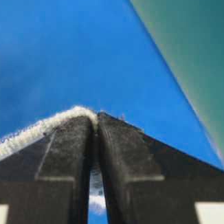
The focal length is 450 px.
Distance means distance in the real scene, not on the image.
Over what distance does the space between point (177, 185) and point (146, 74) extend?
1.011 ft

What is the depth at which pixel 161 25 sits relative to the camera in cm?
41.0

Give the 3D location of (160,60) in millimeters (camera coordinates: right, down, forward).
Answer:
(43, -45, 397)

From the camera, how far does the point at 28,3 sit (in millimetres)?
401

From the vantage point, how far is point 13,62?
0.38 metres

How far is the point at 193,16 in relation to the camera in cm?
40.4

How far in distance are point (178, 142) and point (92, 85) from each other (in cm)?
8.6

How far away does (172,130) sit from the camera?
372 millimetres

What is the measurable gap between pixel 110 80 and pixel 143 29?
0.06 m

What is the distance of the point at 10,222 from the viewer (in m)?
0.07

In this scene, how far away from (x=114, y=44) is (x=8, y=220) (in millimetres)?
333

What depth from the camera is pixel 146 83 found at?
1.268 ft

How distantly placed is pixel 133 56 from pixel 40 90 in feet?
0.29

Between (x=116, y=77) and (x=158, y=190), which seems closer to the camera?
(x=158, y=190)

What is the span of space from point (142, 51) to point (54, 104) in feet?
0.30

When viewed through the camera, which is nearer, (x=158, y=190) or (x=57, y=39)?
(x=158, y=190)

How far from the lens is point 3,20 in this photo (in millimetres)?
391

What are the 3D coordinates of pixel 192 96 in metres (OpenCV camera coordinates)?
(0.069, -0.013, 0.387)

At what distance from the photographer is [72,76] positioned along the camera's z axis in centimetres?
37.9

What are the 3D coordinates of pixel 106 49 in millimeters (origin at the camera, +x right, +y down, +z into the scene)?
(-5, -56, 394)
